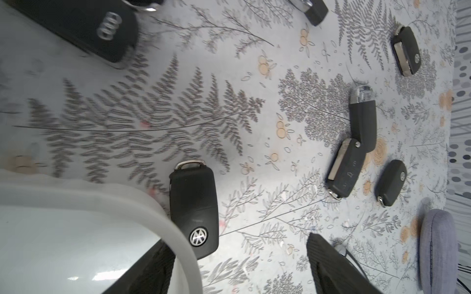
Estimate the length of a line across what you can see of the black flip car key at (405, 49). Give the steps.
Actual span ≈ 6.9 cm
Edge pixels: (398, 27), (414, 73)
Span in the image = √((414 - 398)² + (73 - 27)²) = 49 px
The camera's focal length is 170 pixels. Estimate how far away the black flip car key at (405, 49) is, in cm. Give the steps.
Distance from the camera = focal length × actual span / span in the image = 170 × 6.9 / 49 = 23.9 cm
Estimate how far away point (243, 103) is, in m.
0.150
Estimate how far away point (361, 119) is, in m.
0.203
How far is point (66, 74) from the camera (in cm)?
10.0
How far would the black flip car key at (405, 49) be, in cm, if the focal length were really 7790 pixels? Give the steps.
Distance from the camera = focal length × actual span / span in the image = 7790 × 6.9 / 49 = 1097.0 cm
